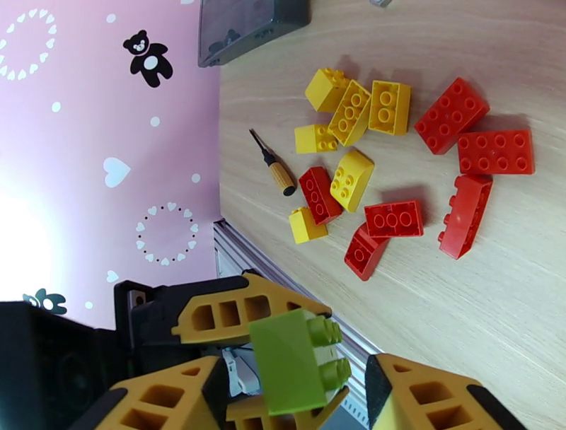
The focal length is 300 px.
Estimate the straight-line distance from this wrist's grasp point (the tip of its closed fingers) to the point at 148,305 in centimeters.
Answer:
7.7

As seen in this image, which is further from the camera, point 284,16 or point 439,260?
point 284,16

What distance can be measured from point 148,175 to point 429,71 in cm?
60.2

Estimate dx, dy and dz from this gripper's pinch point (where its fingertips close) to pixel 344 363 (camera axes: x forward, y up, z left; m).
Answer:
(0.007, -0.002, -0.017)

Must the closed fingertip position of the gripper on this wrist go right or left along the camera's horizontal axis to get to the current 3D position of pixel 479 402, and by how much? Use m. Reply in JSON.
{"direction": "right", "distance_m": 0.045}

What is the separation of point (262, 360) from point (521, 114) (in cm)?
23.1

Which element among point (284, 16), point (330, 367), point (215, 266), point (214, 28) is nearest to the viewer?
point (330, 367)

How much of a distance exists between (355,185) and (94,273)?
653 mm

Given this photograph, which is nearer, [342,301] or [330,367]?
[330,367]

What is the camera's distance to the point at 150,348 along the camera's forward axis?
115 millimetres

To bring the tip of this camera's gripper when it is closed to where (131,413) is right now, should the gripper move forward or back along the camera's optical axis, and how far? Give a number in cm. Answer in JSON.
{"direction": "back", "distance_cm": 3.8}

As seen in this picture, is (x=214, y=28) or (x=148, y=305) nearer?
(x=148, y=305)

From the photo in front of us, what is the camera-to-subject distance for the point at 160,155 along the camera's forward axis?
61.6 centimetres

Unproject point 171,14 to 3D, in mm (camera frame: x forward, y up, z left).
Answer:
(494, 466, 270)

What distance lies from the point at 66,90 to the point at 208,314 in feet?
2.042

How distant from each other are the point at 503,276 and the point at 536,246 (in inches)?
1.64

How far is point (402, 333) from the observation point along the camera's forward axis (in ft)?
0.987

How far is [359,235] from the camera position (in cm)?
31.0

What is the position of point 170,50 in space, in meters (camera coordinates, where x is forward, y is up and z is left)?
(0.534, 0.380, 0.268)

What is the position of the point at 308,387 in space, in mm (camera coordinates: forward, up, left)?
(80, -50, -5)

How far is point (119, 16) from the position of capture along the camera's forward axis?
42.8 centimetres

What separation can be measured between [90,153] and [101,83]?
0.509ft

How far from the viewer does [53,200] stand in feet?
1.610

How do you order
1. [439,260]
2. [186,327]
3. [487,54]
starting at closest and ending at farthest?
[186,327]
[487,54]
[439,260]

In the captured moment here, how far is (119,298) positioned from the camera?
13.0 cm

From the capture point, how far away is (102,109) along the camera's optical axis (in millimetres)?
498

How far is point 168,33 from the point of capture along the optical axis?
51.3 centimetres
